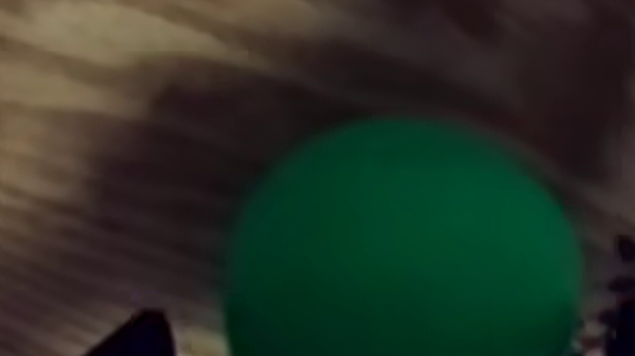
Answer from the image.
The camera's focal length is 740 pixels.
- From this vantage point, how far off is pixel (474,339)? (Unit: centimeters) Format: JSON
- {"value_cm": 11.0}
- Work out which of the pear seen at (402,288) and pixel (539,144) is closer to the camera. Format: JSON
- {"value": "pear seen at (402,288)"}
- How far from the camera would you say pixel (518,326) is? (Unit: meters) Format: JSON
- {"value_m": 0.111}
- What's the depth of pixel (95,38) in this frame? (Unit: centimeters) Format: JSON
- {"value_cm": 14.8}
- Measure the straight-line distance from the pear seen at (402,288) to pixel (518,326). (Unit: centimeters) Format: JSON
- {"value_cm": 1.9}
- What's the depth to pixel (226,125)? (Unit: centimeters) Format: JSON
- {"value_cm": 15.4}
